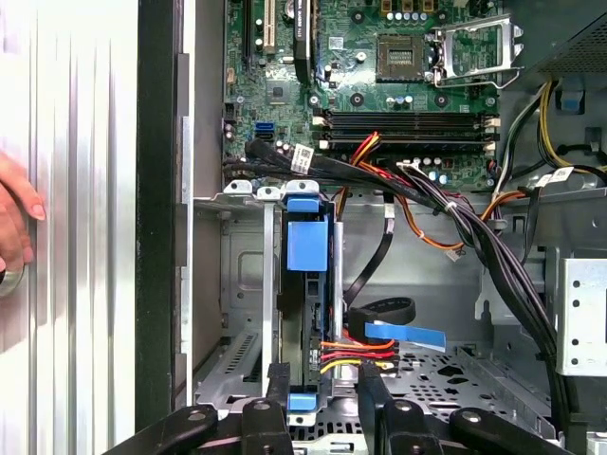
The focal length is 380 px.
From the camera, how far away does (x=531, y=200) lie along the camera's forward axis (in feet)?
0.864

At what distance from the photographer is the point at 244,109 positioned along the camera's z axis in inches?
13.35

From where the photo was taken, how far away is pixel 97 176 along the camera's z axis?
362mm

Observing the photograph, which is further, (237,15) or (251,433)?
(237,15)

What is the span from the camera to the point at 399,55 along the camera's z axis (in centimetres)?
33.3

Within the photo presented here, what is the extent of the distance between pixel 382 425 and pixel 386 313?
0.241ft

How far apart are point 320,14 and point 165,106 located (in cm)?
21.9

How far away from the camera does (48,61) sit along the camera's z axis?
363mm

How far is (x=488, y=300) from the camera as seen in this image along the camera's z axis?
294mm

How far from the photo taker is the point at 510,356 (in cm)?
30.9

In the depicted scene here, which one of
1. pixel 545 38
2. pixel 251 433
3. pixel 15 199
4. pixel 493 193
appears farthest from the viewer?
pixel 15 199

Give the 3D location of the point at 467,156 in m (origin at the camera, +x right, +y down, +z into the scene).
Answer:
(0.148, -0.067, 0.334)

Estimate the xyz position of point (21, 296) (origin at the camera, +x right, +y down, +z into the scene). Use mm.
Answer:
(-276, 64, 366)

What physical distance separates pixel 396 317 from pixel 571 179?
16.5 cm

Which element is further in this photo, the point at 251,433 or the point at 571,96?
the point at 571,96

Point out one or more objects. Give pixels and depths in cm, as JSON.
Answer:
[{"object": "cage", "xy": [231, 283], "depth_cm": 35.3}]

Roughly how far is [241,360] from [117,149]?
0.237m

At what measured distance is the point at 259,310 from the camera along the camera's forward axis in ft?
1.158
